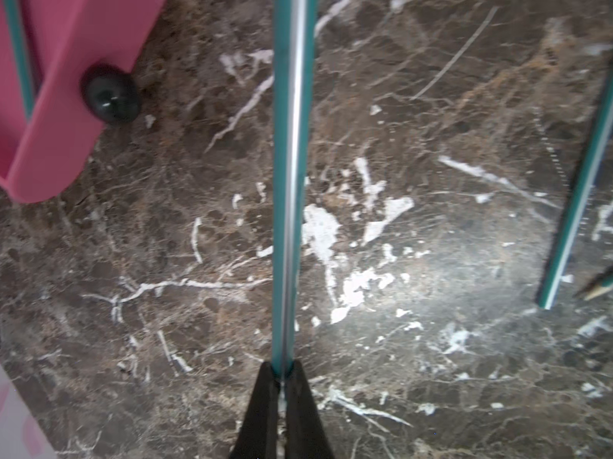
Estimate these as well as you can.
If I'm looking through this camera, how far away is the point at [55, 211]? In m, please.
0.249 meters
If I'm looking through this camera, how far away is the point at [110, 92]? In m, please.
0.129 meters
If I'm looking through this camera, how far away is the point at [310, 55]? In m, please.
0.050 meters
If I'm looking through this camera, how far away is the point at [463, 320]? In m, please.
0.227 meters
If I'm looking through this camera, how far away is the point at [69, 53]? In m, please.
0.115 meters
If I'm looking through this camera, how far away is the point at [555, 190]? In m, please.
0.198 meters
